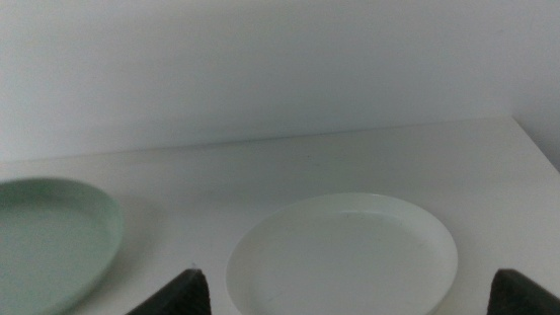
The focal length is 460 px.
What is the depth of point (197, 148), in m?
0.636
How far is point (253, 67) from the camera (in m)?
0.602
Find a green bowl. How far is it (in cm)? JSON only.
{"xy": [46, 243], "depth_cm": 46.1}
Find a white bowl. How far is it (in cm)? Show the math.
Position in the image: (344, 264)
Endpoints: (231, 257), (453, 279)
Size in the image = sqrt((453 - 231)**2 + (279 - 257)**2) = 223 px
Physical size ~ 17.7 cm
Depth = focal length * physical size / size in the image = 460 * 17.7 / 223 = 36.5 cm
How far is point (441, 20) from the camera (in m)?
0.563
